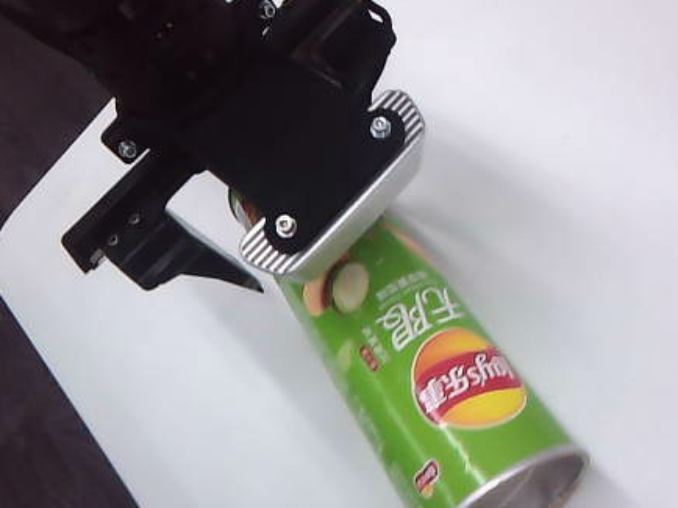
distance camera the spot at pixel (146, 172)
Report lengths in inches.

11.1in

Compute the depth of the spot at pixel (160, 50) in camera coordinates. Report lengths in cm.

24.1cm

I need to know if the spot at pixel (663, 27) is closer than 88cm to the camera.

yes

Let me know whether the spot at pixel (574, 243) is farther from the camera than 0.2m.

yes

